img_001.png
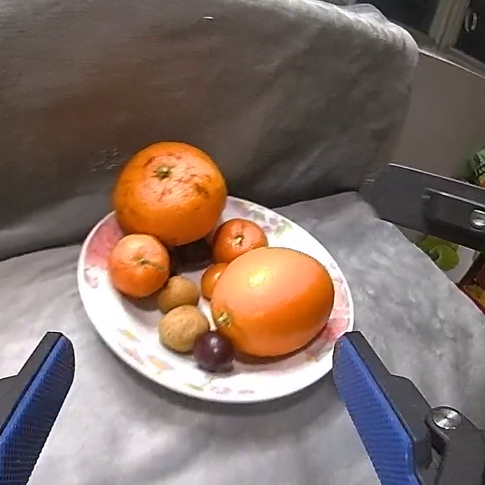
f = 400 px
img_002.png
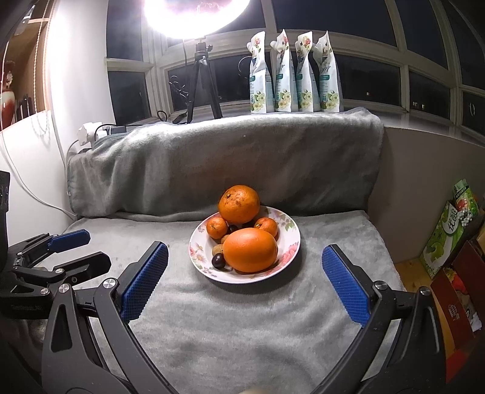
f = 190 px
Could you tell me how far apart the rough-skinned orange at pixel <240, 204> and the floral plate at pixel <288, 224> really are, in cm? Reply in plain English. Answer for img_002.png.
Looks like 9.0 centimetres.
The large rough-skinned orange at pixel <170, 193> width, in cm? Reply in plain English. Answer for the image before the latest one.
About 7.1 centimetres across.
